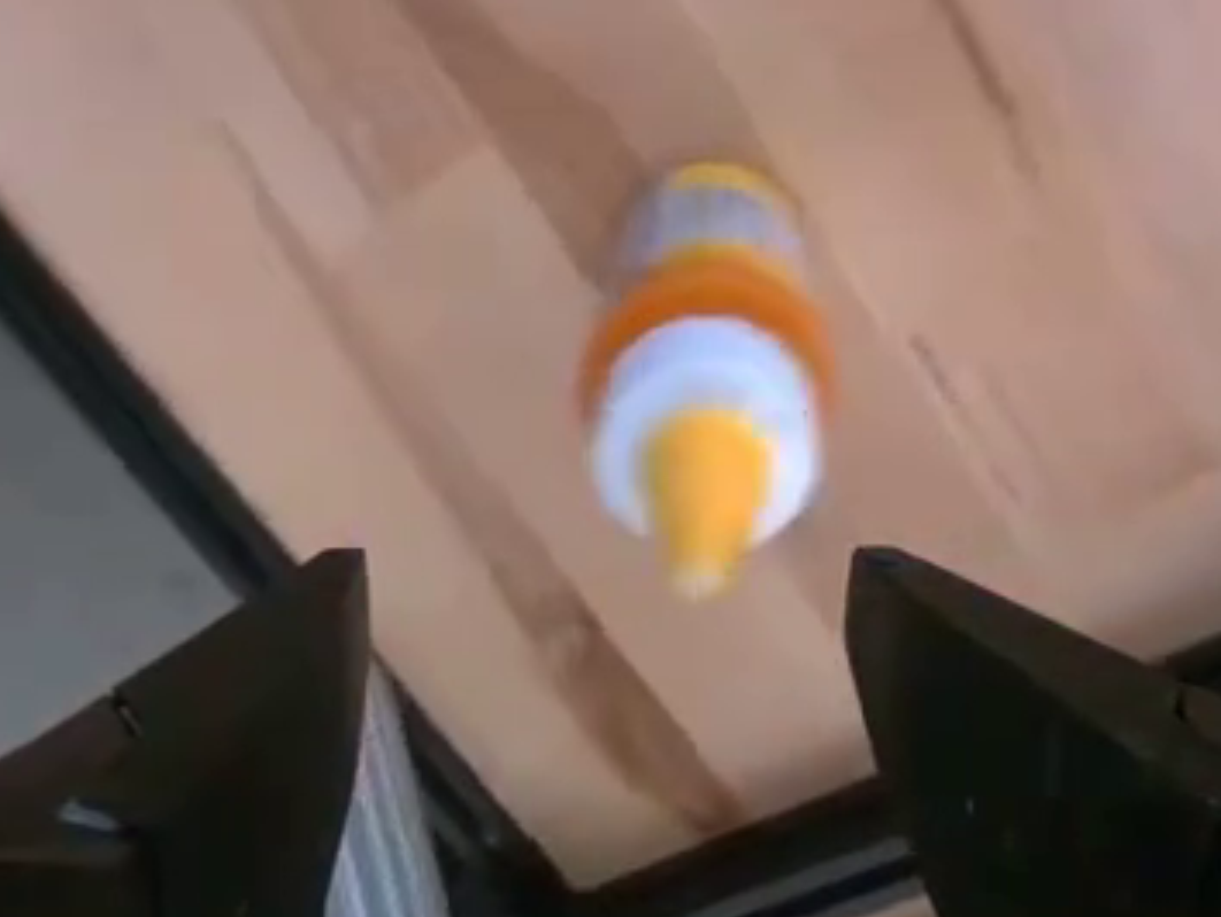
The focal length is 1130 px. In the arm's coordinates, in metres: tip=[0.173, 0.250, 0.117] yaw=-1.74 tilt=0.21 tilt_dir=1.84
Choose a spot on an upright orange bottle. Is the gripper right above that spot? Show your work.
Upright orange bottle: at (698, 391)
Going straight down, the gripper lands at: (653, 511)
Offset right in the image ≈ 0.003 m
Offset up in the image ≈ 0.010 m
Image right, in the arm's axes = (cos(yaw), sin(yaw)) = (cos(-1.74), sin(-1.74)) = (-0.168, -0.986)
Image up, in the arm's axes = (-sin(yaw), cos(yaw)) = (0.986, -0.168)
Move = offset right · image right + offset up · image up = 0.003 · (-0.168, -0.986) + 0.010 · (0.986, -0.168) = (0.009, -0.005) m
Target = tip + move = (0.173, 0.250) + (0.009, -0.005) = (0.182, 0.245) m
Length of the move = √(0.009² + (-0.005)²) = 0.010 m
Lined up (within 0.02 m)? 0.010 < 0.02, so yes
